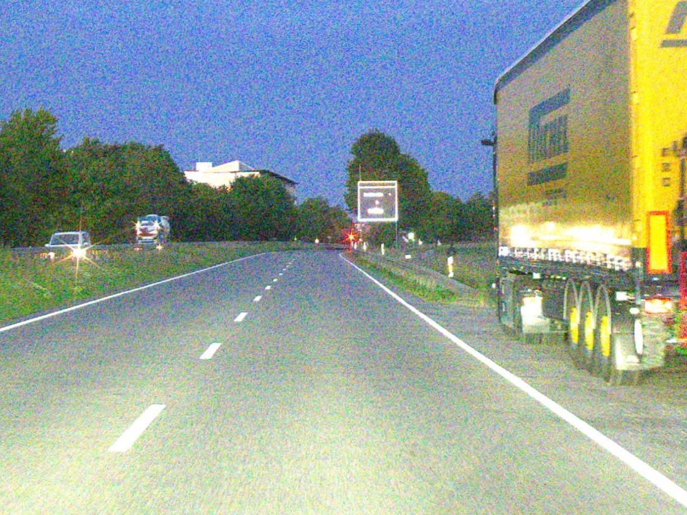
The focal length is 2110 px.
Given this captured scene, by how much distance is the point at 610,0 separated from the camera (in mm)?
21790

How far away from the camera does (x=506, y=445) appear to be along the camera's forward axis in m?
15.4

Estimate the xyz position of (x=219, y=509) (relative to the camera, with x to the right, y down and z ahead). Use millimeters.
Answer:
(-678, 1370, 11508)

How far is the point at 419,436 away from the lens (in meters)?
15.9

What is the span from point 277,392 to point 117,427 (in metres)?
3.90

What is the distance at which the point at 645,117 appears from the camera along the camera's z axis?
63.4 feet

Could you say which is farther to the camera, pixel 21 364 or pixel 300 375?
pixel 21 364

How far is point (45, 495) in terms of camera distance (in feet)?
39.7

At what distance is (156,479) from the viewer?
1303 cm

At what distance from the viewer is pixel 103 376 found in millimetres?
22311

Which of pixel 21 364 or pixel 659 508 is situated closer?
pixel 659 508

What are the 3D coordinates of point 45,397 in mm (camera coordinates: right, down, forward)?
(-2720, 1272, 19267)

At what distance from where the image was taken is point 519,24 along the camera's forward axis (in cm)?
1931

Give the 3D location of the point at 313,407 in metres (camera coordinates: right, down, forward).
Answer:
(-0.26, 1.32, 18.65)

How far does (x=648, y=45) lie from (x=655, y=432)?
13.9ft

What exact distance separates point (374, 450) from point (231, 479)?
208 centimetres

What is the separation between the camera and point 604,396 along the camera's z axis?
2010 cm

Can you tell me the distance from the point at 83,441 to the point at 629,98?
295 inches

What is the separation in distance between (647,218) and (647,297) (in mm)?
1406

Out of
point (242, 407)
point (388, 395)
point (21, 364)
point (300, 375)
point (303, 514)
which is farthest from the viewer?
point (21, 364)

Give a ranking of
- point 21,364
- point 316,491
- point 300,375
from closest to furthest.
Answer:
point 316,491
point 300,375
point 21,364

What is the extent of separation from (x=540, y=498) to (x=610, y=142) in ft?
33.4

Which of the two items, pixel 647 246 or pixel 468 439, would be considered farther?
pixel 647 246
